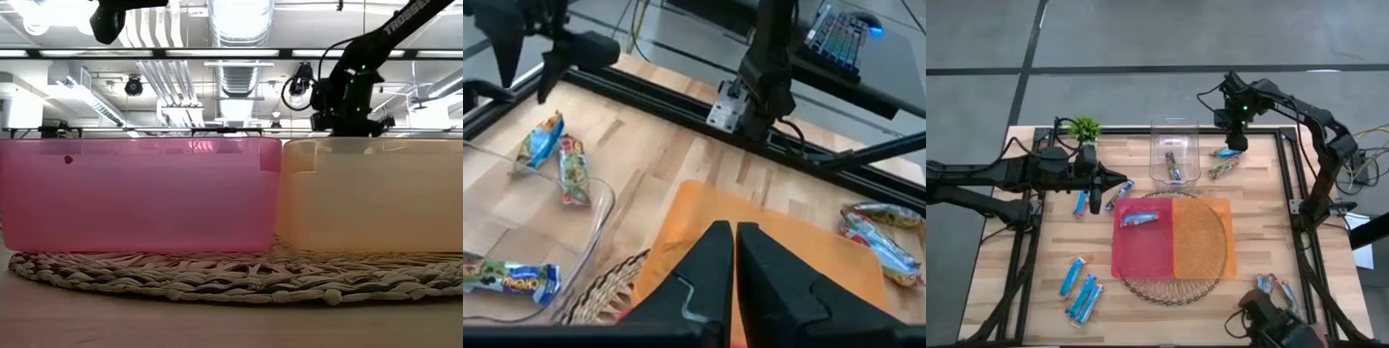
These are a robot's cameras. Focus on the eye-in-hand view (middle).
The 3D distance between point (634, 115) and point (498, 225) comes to 301 mm.
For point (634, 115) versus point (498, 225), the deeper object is point (634, 115).
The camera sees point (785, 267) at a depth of 78 mm.
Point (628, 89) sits 739 mm from the camera.
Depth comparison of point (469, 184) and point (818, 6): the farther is point (818, 6).
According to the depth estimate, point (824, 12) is 1138 mm from the camera.
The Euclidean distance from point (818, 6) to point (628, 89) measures 647 mm.
